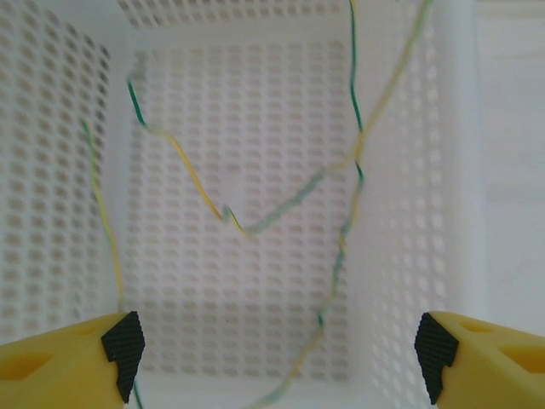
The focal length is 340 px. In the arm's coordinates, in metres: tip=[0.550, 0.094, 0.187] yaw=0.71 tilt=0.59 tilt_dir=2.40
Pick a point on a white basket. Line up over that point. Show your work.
White basket: pixel (247, 80)
Spot straight below the gripper: (296, 279)
Error right in the image ≈ -0.034 m
Error up in the image ≈ 0.153 m
Image right, in the arm's axes = (cos(yaw), sin(yaw)) = (cos(0.71), sin(0.71)) = (0.758, 0.652)
Image up, in the arm's axes = (-sin(yaw), cos(yaw)) = (-0.652, 0.758)
Move = error right × image right + error up × image up = -0.034 × (0.758, 0.652) + 0.153 × (-0.652, 0.758) = (-0.126, 0.094) m
Goal = tip + move = (0.550, 0.094) + (-0.126, 0.094) = (0.424, 0.188) m
Distance to move = √((-0.126)² + 0.094²) = 0.157 m
Lined up to begin with (within 0.02 m)? 0.157 ≥ 0.02, so no
